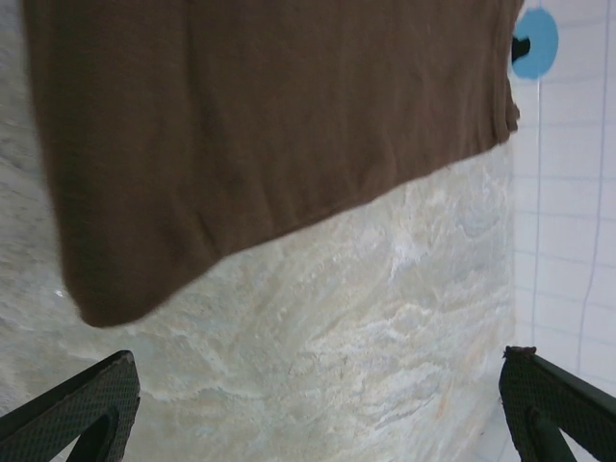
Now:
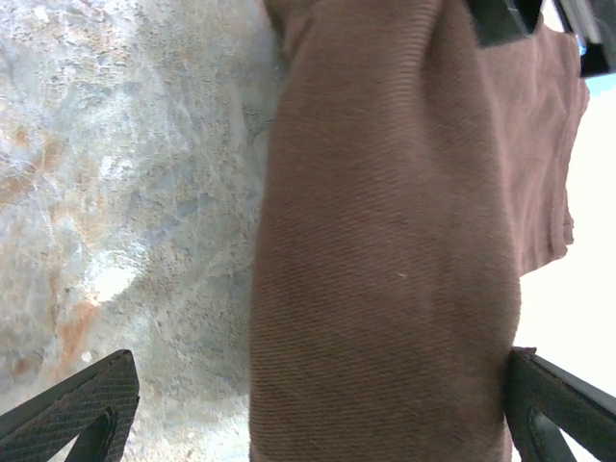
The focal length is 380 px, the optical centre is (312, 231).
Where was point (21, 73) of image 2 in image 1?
out of view
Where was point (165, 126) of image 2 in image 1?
out of view
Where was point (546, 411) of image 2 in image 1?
on the gripper
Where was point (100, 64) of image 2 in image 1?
out of view
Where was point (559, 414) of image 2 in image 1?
on the gripper
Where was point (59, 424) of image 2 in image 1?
on the gripper
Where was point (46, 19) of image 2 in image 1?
out of view
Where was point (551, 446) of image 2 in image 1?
on the gripper
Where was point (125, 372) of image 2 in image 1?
on the gripper
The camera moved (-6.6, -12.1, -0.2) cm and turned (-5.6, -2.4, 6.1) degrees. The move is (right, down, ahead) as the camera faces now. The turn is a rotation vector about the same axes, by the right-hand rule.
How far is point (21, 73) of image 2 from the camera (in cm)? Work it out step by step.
In image 1: out of view, so can't triangulate
Estimated depth ≈ 9.7 cm
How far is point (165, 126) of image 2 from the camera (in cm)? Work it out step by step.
In image 1: out of view, so can't triangulate
Estimated depth ≈ 12.5 cm
